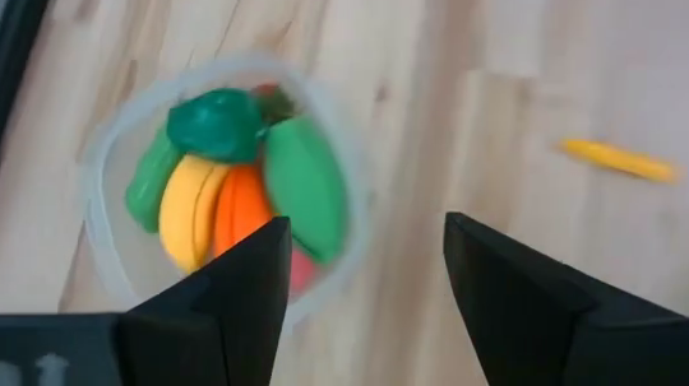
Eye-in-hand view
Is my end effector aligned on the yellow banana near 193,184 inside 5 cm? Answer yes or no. No
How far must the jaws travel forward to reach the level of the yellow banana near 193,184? 148 mm
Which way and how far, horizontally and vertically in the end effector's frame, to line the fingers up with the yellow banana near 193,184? Left 97 mm / down 49 mm
